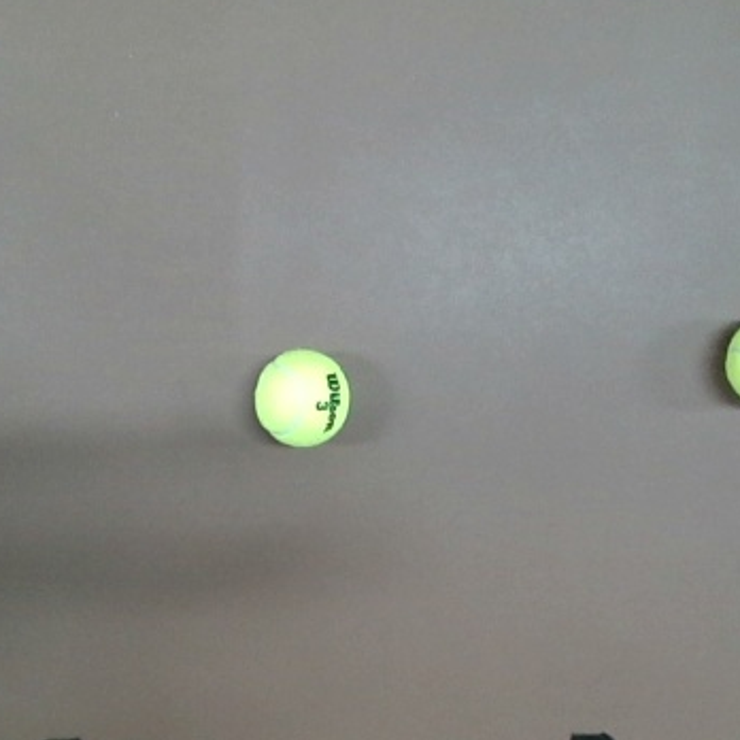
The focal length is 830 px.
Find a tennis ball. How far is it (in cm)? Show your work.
Pixel: (300, 390)
Opposite edges: (303, 349), (303, 445)
Size in pixels = 445 - 349 = 96 px
Physical size ≈ 6.6 cm
Depth = focal length × physical size / size in pixels = 830 × 6.6 / 96 = 57.1 cm
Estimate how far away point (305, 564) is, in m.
0.640
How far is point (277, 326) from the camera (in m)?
0.612
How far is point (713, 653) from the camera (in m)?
0.656
